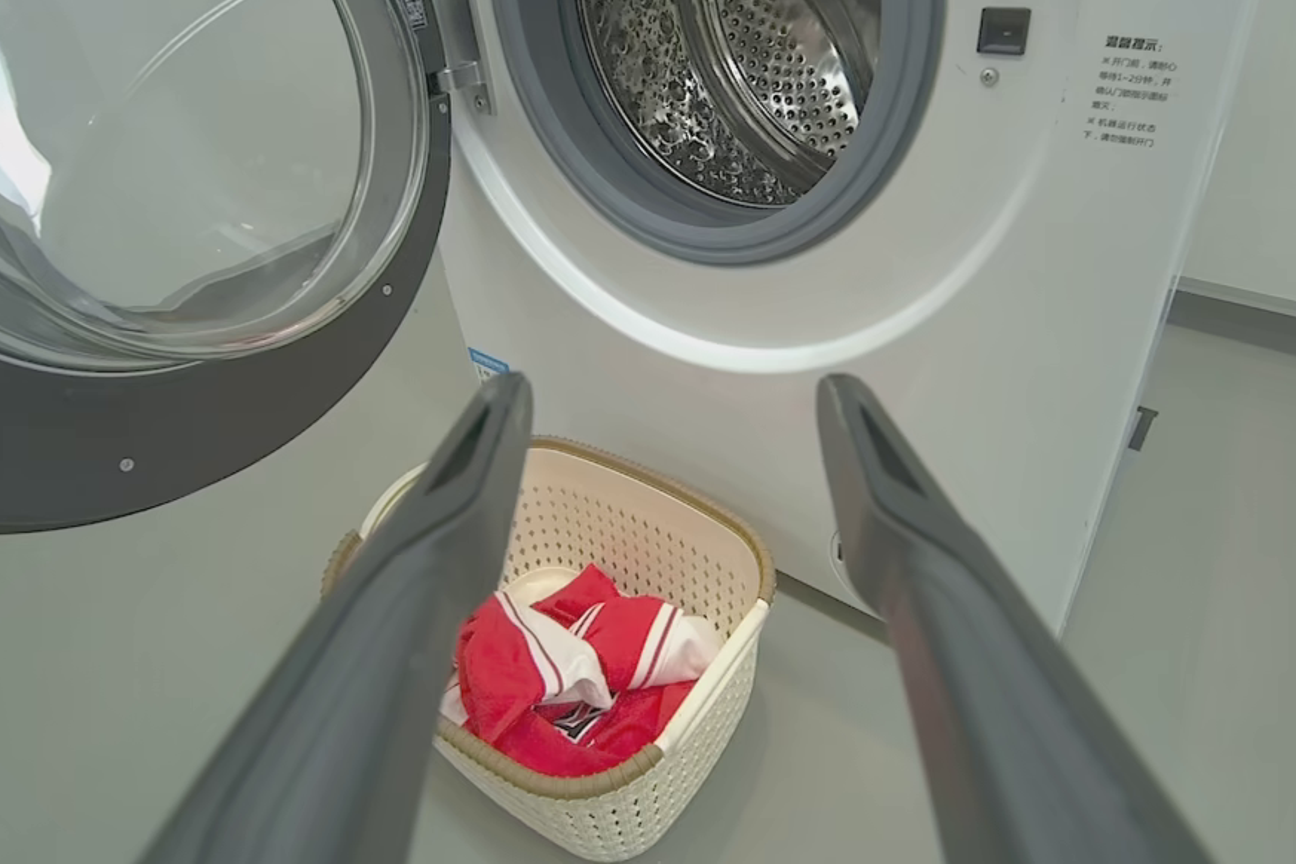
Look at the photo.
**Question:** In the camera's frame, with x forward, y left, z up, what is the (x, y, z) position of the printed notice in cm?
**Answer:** (29.9, -20.4, 12.9)

